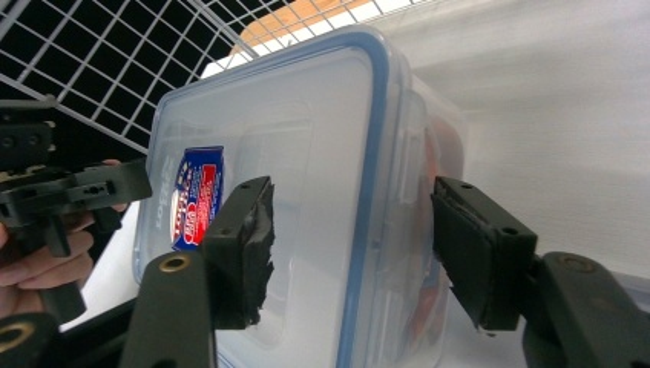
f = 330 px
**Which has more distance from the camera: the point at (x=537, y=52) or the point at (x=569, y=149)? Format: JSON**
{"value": "point at (x=537, y=52)"}

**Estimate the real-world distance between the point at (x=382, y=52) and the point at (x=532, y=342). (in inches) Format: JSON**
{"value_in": 3}

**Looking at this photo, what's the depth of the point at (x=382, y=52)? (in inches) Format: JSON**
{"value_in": 4}

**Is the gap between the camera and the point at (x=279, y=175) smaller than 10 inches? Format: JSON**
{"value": true}

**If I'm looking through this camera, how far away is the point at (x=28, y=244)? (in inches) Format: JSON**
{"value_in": 8}

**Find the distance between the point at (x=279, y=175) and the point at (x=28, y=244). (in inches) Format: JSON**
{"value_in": 8}

